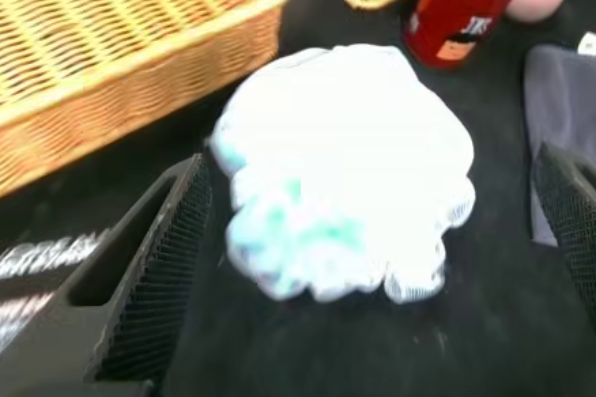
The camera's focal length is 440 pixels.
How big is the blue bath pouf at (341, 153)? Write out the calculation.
True size ≈ 13.0 cm
Edge pixels: (338, 47), (346, 294)
Apparent size = √((346 − 338)² + (294 − 47)²) = 247 px
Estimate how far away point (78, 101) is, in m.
0.222
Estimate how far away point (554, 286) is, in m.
0.310
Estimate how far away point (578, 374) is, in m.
0.289
